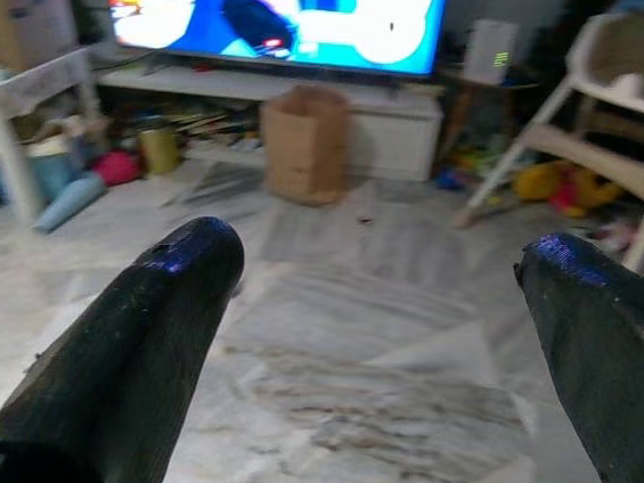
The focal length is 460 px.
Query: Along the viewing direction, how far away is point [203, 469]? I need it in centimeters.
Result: 84.9 cm
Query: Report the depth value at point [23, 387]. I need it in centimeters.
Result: 6.3 cm
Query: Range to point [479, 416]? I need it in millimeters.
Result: 955 mm
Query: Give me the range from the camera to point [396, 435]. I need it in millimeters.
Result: 907 mm
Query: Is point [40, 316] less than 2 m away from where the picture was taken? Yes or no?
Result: yes
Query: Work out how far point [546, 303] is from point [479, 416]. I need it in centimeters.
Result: 97.8 cm
